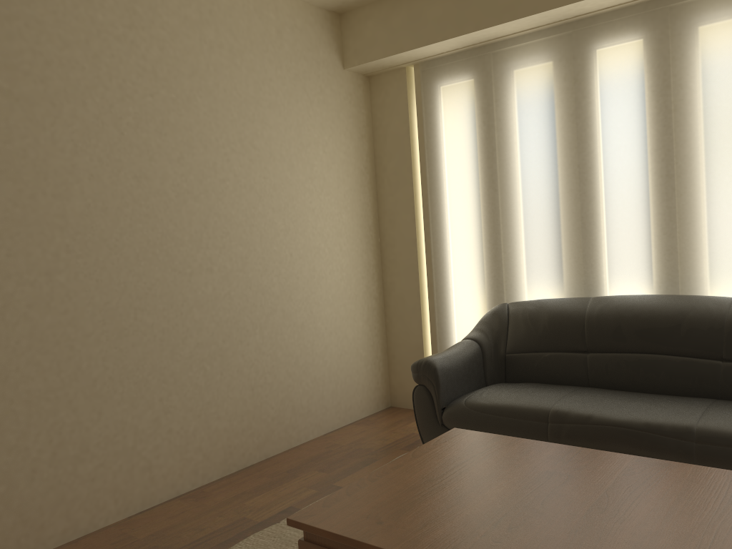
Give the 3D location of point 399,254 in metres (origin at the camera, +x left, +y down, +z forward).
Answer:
(-0.26, -0.16, 4.88)

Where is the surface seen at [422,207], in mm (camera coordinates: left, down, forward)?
(-422, -497, 4709)

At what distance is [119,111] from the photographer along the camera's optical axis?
3274mm

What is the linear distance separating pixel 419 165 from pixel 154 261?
2.22 metres

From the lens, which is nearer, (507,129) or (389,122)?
(507,129)

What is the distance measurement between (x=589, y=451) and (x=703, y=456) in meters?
0.63

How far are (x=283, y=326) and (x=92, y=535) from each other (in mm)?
1620

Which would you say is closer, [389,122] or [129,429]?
[129,429]

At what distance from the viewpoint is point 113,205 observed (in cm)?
324

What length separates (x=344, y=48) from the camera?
4.66 metres

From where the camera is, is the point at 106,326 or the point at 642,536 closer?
the point at 642,536

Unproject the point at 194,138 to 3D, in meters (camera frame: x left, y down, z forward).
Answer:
(0.99, -0.78, 3.63)

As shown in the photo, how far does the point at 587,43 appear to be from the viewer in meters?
3.85

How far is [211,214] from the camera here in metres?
3.72

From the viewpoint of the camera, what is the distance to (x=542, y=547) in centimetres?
172

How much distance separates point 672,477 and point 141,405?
8.28 feet

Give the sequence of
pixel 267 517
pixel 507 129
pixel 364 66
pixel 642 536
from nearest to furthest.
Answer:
pixel 642 536, pixel 267 517, pixel 507 129, pixel 364 66

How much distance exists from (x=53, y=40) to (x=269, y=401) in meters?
2.35

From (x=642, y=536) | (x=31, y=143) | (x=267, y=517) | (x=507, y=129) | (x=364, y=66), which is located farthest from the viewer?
(x=364, y=66)

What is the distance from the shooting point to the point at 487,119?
4.30 m

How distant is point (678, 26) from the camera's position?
11.6 ft

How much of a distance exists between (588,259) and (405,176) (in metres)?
1.51

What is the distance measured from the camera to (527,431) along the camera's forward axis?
3.17 m
